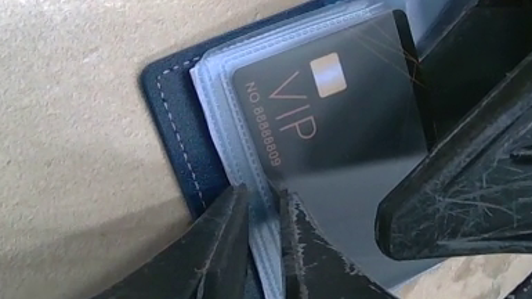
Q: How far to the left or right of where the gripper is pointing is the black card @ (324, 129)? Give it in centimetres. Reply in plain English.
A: Laterally, the black card @ (324, 129) lies away from the gripper tips by 1.8 centimetres right.
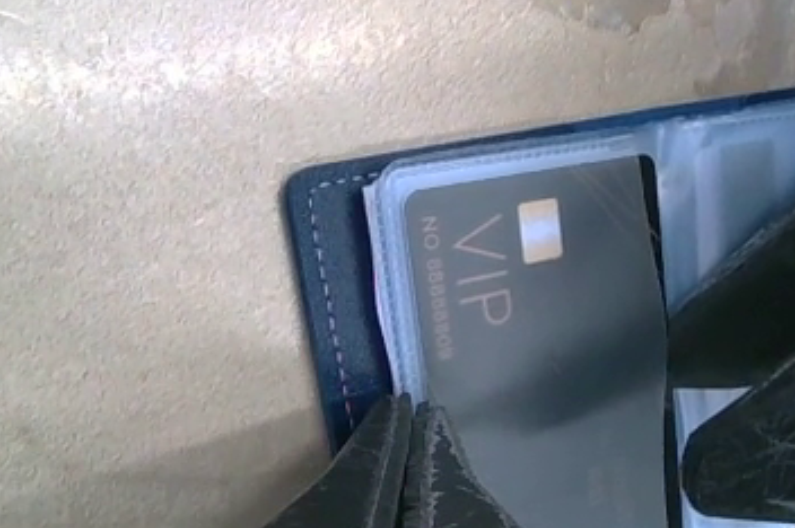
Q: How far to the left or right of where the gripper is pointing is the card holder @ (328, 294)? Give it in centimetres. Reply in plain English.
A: Laterally, the card holder @ (328, 294) lies away from the gripper tips by 1.3 centimetres left.
